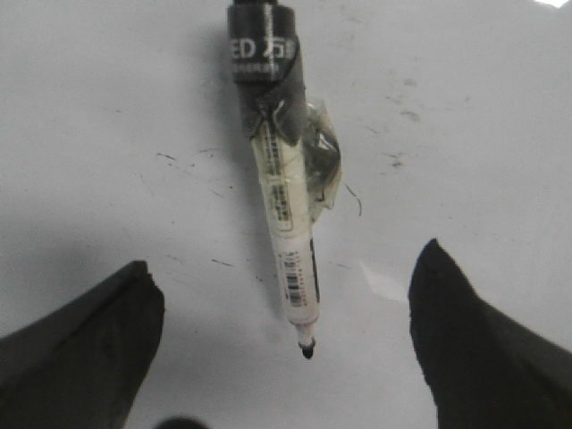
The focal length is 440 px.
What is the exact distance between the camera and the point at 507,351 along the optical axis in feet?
0.240

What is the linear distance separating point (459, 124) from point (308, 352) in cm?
10.5

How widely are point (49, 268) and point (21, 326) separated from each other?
0.127ft

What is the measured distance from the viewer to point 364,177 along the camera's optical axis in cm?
16.4

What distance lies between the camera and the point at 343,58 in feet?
0.486

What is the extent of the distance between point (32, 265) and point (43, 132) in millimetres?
64

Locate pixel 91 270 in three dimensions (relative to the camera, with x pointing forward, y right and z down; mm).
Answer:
(195, -86, 33)

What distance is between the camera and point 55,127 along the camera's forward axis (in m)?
0.169

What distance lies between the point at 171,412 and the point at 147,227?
106 millimetres

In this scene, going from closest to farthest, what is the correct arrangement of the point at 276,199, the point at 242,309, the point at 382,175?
1. the point at 276,199
2. the point at 382,175
3. the point at 242,309

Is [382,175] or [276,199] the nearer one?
[276,199]

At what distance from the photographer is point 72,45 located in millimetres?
156

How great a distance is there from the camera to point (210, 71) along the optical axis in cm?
15.5

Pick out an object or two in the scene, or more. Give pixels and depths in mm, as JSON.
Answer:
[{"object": "board", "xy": [106, 134], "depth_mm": 168}, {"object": "white uncapped marker", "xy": [286, 214], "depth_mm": 145}]

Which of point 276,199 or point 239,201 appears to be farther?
point 239,201

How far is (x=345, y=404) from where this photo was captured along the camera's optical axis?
0.684ft

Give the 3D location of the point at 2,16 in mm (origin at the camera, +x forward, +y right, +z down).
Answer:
(154, -99, -62)

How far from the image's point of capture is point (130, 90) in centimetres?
16.0
